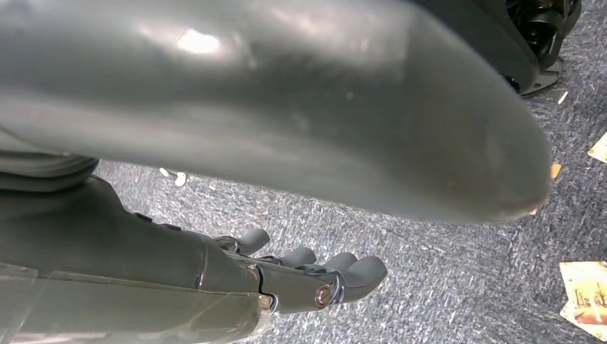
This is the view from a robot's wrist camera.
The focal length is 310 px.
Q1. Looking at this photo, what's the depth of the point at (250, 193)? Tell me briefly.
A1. Looks like 89.6 centimetres.

